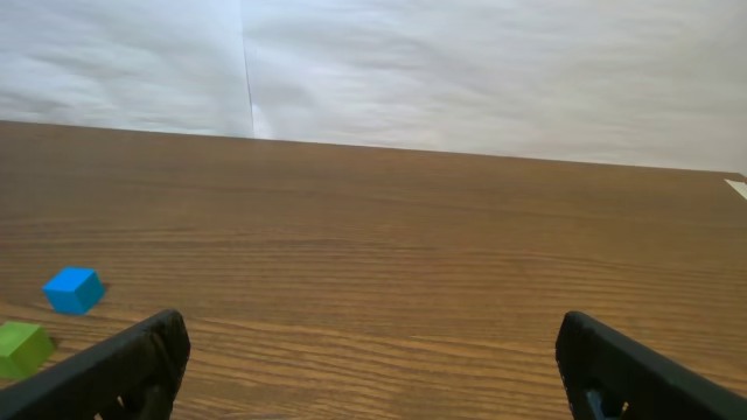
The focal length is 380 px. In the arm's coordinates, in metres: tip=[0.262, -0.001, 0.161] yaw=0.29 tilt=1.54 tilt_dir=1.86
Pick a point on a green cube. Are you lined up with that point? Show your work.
Green cube: pixel (27, 349)
Going straight down, the gripper lands: below the picture
Gap right in the picture ≈ -0.231 m
Gap up in the picture ≈ 0.101 m
Picture right, in the arm's axes = (cos(yaw), sin(yaw)) = (cos(0.29), sin(0.29)) = (0.958, 0.286)
Picture up, in the arm's axes = (-sin(yaw), cos(yaw)) = (-0.286, 0.958)
Move = gap right * picture right + gap up * picture up = -0.231 * (0.958, 0.286) + 0.101 * (-0.286, 0.958) = (-0.250, 0.031) m
Goal = tip + move = (0.262, -0.001) + (-0.250, 0.031) = (0.012, 0.030) m
Distance to move = sqrt((-0.250)^2 + 0.031^2) = 0.252 m
Lined up (within 0.02 m)? 0.252 >= 0.02, so no
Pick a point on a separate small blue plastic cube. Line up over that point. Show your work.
Separate small blue plastic cube: pixel (74, 291)
Going straight down, the gripper lands: below the picture
Gap right in the picture ≈ -0.235 m
Gap up in the picture ≈ 0.155 m
Picture right, in the arm's axes = (cos(yaw), sin(yaw)) = (cos(0.29), sin(0.29)) = (0.958, 0.286)
Picture up, in the arm's axes = (-sin(yaw), cos(yaw)) = (-0.286, 0.958)
Move = gap right * picture right + gap up * picture up = -0.235 * (0.958, 0.286) + 0.155 * (-0.286, 0.958) = (-0.269, 0.081) m
Goal = tip + move = (0.262, -0.001) + (-0.269, 0.081) = (-0.007, 0.080) m
Distance to move = sqrt((-0.269)^2 + 0.081^2) = 0.281 m
Lined up before moving (within 0.02 m)? 0.281 >= 0.02, so no
